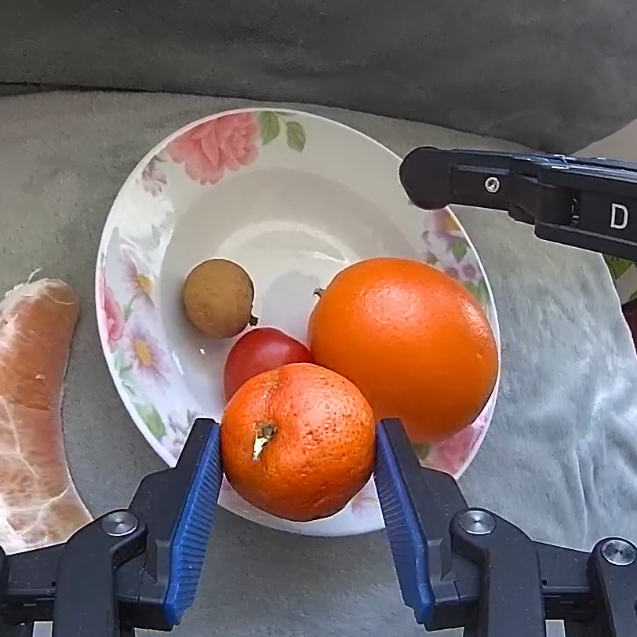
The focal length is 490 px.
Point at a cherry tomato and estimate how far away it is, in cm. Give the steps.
Position in the image: (265, 354)
Edge pixels: (223, 375), (295, 339)
Apparent size = √((295 - 223)² + (375 - 339)²) = 80 px
True size ≈ 2.9 cm
Depth = focal length · true size / apparent size = 490 · 2.9 / 80 = 17.8 cm
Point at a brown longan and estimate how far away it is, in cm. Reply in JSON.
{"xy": [218, 298], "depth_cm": 17.0}
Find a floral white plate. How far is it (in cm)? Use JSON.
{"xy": [285, 194], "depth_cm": 21.9}
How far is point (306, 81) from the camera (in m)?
0.255
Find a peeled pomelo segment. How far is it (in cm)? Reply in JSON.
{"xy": [18, 413], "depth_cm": 13.4}
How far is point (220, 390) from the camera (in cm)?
17.6
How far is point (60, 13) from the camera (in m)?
0.156
